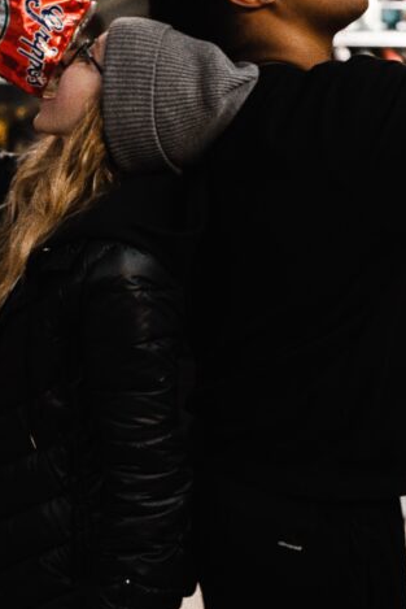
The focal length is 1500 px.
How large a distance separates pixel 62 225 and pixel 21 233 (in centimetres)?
11

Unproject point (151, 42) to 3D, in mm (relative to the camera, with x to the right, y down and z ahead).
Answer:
(-65, -329, 1878)

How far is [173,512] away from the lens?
2.04 metres

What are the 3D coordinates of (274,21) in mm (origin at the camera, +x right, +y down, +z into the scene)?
(95, -377, 1993)

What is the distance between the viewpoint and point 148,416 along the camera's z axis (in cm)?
201

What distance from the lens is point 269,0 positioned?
1981 millimetres

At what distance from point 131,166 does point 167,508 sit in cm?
46

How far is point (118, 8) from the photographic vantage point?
6341 millimetres

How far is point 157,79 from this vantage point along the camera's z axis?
1.87 meters

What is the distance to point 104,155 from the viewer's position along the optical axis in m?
2.03

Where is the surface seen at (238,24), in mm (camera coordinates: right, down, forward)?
(47, -376, 2005)

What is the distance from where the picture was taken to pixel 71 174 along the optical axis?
2059 millimetres

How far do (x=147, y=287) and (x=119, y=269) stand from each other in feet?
0.14

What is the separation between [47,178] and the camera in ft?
6.89

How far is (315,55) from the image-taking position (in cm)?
202
